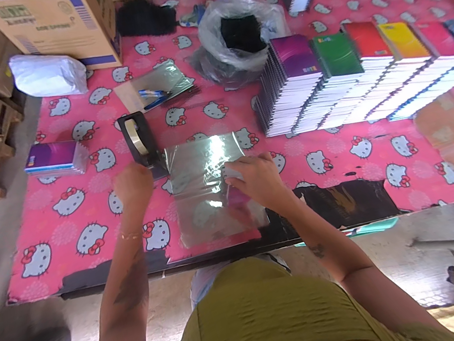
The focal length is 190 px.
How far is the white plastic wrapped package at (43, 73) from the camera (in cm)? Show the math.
Endpoints: (13, 75), (86, 76)
True size ≈ 25.9 cm
Size in the image = √((86 - 13)² + (76 - 75)²) = 73 px
Distance from the camera = focal length × true size / size in the image = 190 × 25.9 / 73 = 67.4 cm
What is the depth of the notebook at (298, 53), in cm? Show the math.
Endpoints: (270, 40), (321, 71)
True size ≈ 13.8 cm
Size in the image = √((321 - 270)² + (71 - 40)²) = 60 px
Distance from the camera = focal length × true size / size in the image = 190 × 13.8 / 60 = 43.7 cm
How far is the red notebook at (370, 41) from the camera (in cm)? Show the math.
Endpoints: (342, 24), (392, 55)
True size ≈ 14.3 cm
Size in the image = √((392 - 342)² + (55 - 24)²) = 59 px
Distance from the camera = focal length × true size / size in the image = 190 × 14.3 / 59 = 46.1 cm
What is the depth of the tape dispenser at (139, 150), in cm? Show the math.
Endpoints: (129, 114), (159, 179)
True size ≈ 21.4 cm
Size in the image = √((159 - 129)² + (179 - 114)²) = 72 px
Distance from the camera = focal length × true size / size in the image = 190 × 21.4 / 72 = 56.5 cm
